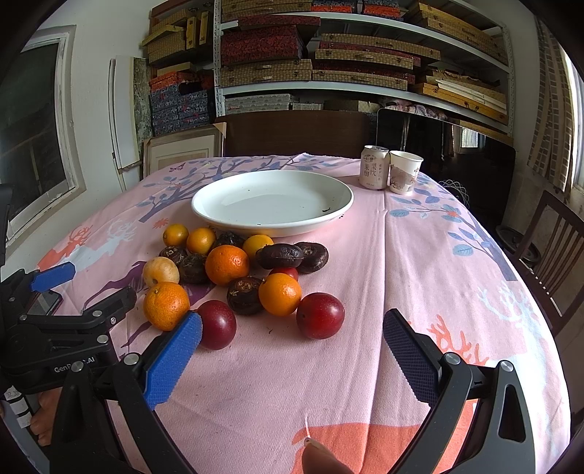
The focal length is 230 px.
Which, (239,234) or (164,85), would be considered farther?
(164,85)

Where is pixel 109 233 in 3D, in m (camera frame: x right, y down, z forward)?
(-0.349, -0.029, 0.320)

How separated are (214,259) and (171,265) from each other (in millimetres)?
52

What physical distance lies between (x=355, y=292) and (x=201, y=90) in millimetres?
1645

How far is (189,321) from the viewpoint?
0.097 metres

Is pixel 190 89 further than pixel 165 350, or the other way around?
pixel 190 89

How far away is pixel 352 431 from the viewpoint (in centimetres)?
10.8

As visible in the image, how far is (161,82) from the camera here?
1.066 m

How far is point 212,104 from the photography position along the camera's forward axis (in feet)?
3.783

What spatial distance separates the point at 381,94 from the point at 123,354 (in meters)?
1.441

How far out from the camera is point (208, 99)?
1136 mm

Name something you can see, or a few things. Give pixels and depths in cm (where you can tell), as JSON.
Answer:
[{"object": "wooden chair", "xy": [551, 248]}, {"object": "drink can", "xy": [374, 168], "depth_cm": 42.4}, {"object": "pale yellow fruit", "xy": [161, 272], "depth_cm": 20.2}, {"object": "empty white plate", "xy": [272, 199], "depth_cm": 39.5}, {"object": "paper cup", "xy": [403, 177], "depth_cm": 40.3}]

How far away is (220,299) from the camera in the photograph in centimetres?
21.6

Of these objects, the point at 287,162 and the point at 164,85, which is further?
the point at 164,85

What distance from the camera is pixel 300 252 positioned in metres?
0.213

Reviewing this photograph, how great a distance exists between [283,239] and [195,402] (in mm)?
217

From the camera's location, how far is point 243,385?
5.58 inches

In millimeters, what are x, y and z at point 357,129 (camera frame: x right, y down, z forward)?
(341, -638, 1049)
